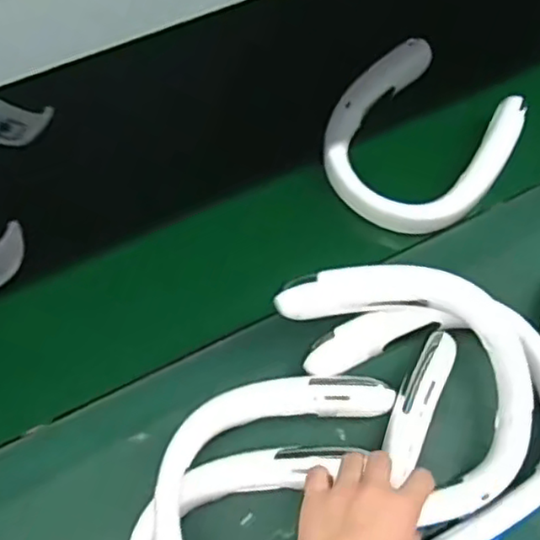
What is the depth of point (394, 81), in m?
0.673
